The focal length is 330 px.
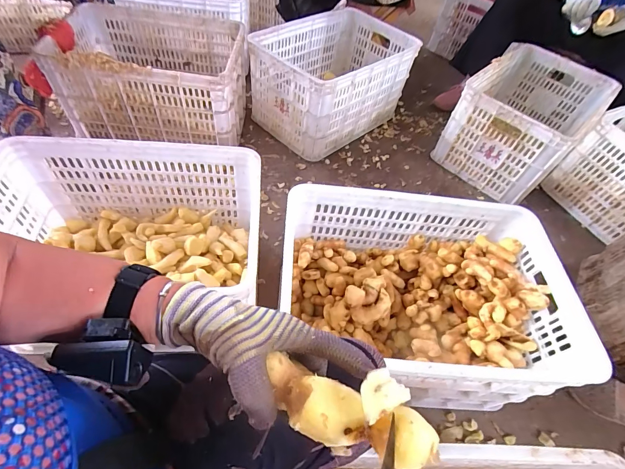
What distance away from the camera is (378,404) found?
23.9cm

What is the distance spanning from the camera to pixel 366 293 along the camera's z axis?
0.686m

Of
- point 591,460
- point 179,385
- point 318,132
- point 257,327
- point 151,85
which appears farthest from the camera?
point 318,132

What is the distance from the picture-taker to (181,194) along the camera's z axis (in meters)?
0.804

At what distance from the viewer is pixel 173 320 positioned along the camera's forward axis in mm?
278

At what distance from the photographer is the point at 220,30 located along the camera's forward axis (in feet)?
3.479

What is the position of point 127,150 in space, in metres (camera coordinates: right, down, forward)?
(-0.384, -0.174, 0.685)

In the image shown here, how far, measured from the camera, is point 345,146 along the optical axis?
121.4 centimetres

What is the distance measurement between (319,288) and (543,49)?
1.249m

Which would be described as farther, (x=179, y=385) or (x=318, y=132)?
(x=318, y=132)

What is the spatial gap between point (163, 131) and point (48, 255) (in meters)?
0.795

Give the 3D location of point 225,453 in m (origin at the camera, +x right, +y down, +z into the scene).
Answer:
(-0.080, 0.201, 0.305)

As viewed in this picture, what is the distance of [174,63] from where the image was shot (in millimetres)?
1119

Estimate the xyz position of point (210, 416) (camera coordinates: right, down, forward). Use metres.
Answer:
(-0.095, 0.169, 0.309)

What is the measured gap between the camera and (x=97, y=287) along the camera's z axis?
0.278m

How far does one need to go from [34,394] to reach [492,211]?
772 mm

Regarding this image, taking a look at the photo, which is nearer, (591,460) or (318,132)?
(591,460)

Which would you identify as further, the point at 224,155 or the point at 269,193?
the point at 269,193

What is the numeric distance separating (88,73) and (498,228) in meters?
1.055

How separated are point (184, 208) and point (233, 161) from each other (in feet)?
0.647

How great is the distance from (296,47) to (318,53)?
5.85 inches

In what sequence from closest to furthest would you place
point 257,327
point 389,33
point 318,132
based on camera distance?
1. point 257,327
2. point 318,132
3. point 389,33

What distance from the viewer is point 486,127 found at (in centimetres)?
105.9
